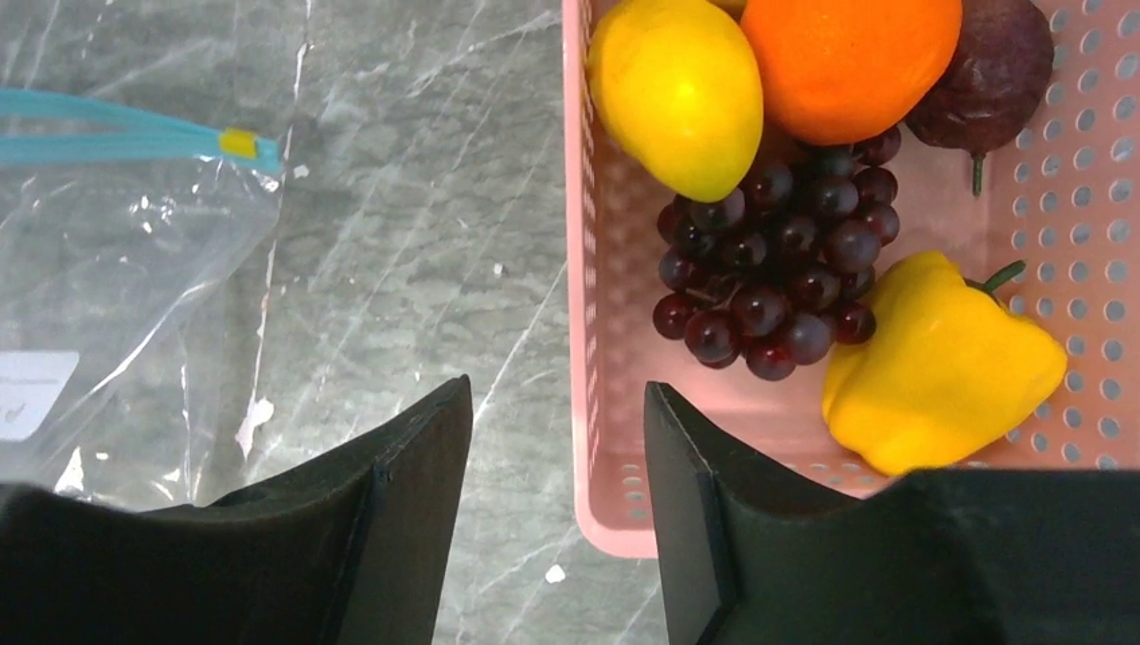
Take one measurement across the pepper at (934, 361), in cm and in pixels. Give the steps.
Actual size ≈ 8.2 cm
Edges: (890, 267), (975, 450)
Apparent size = sqrt((975 - 890)^2 + (450 - 267)^2) = 202 px
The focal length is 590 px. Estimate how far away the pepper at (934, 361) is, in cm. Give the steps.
Depth = focal length * actual size / apparent size = 590 * 8.2 / 202 = 24.0 cm
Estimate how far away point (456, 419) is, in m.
0.128
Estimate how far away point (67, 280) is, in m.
0.301
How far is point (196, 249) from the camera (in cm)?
29.7
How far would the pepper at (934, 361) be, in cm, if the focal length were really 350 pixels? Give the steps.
Depth = focal length * actual size / apparent size = 350 * 8.2 / 202 = 14.2 cm
